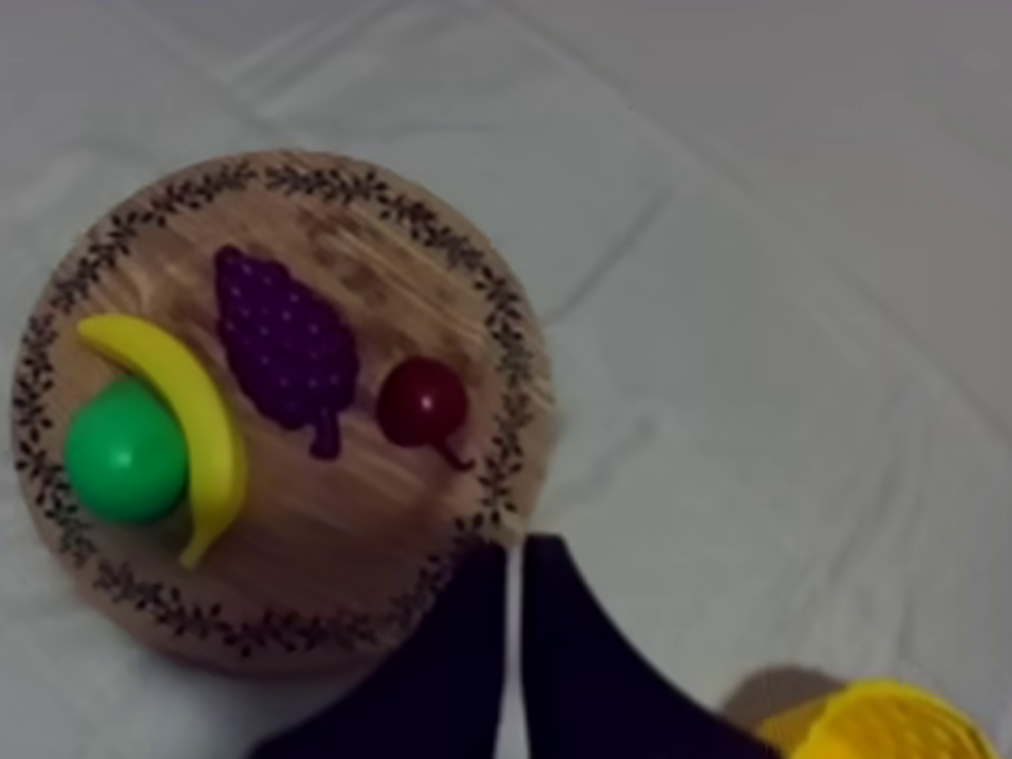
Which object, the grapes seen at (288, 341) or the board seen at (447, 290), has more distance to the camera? board
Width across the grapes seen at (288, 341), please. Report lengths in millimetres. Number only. 65
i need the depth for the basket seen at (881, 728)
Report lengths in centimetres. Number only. 41.1
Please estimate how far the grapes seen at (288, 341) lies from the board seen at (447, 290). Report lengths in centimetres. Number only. 10.9
